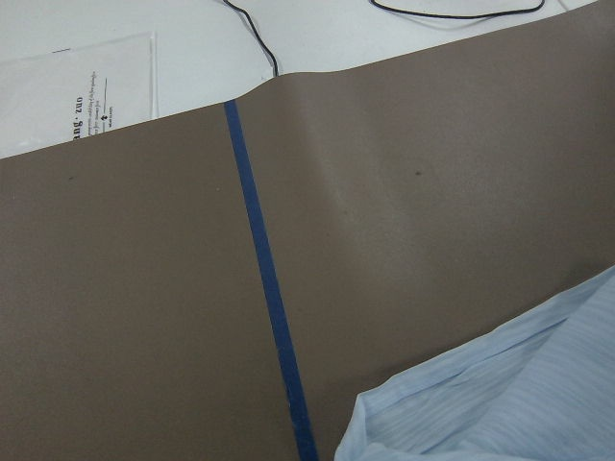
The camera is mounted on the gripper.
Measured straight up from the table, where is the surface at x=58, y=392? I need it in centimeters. 0.0
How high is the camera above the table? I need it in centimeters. 27.4
